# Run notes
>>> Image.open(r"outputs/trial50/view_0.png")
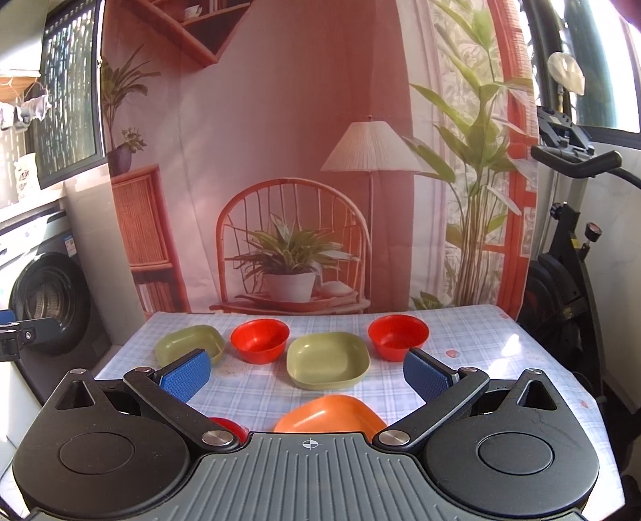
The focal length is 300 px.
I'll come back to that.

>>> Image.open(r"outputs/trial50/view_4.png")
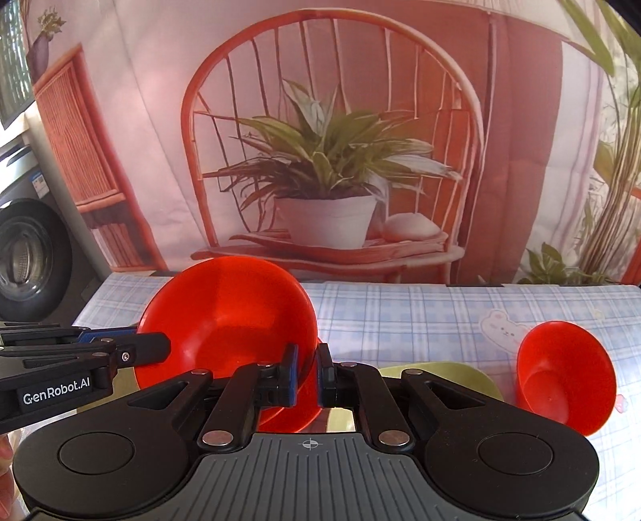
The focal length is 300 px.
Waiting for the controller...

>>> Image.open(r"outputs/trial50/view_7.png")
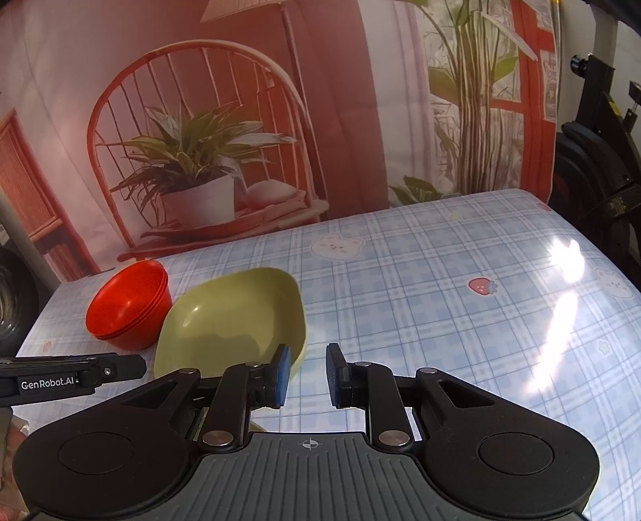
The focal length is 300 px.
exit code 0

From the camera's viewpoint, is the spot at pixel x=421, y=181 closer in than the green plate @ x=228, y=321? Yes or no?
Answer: no
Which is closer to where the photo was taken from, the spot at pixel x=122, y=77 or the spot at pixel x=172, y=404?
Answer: spot at pixel x=172, y=404
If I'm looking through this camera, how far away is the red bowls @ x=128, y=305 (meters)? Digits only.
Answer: 0.34
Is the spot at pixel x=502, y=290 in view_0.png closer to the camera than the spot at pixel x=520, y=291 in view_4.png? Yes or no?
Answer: no
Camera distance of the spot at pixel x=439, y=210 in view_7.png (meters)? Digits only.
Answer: 0.38
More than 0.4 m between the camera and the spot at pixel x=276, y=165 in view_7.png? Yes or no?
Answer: yes
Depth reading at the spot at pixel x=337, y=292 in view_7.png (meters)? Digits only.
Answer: 0.31
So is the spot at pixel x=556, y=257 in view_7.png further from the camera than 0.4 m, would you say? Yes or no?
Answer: no
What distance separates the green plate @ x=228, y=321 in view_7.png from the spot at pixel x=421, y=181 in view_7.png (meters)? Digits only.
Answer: 0.42
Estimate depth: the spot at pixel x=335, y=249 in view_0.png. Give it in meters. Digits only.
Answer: 0.79
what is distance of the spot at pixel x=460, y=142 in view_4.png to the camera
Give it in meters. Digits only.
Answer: 0.32
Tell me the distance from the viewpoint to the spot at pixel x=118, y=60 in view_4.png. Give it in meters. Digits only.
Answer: 0.28
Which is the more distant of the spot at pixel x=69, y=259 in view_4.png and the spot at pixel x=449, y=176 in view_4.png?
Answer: spot at pixel x=69, y=259 in view_4.png
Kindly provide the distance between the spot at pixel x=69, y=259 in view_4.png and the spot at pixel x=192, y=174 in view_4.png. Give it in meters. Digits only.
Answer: 1.04
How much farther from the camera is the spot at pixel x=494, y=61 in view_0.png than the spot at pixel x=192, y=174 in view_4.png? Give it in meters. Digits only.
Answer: 0.09
